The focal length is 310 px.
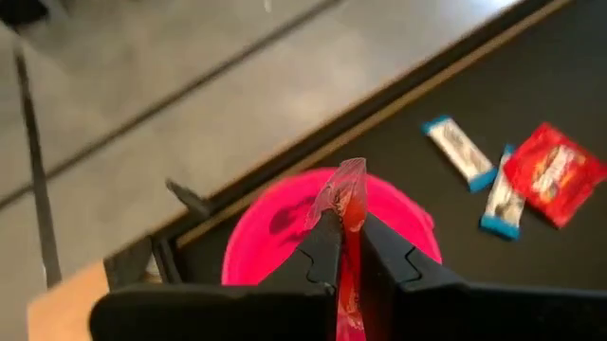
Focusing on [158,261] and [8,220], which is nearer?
[158,261]

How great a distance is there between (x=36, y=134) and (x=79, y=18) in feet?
3.468

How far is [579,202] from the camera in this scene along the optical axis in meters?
0.292

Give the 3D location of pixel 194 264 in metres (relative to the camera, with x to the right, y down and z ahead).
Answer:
(-0.126, 0.103, 0.346)

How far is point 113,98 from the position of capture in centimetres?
181.3

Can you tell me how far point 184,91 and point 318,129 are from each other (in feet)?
5.117

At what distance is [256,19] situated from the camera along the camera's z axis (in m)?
1.850

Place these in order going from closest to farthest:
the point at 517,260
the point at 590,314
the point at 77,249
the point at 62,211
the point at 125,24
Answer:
the point at 590,314 < the point at 517,260 < the point at 77,249 < the point at 62,211 < the point at 125,24

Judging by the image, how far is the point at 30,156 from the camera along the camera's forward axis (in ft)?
5.673

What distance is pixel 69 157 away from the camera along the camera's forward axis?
5.457ft

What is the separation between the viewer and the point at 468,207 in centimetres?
31.3

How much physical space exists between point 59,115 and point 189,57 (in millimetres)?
867

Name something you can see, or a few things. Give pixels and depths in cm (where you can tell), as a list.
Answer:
- pink cup (275, 236): 26.1 cm
- slim pinkish-red wrapped sweet (346, 213): 9.8 cm
- pinkish candy (343, 193)

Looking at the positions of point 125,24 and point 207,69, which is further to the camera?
point 125,24

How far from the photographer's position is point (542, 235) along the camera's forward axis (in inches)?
11.37

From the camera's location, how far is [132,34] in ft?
6.753

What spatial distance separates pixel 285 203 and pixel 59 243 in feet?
5.470

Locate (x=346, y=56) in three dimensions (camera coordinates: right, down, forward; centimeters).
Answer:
(20.5, -59.9, 156.2)
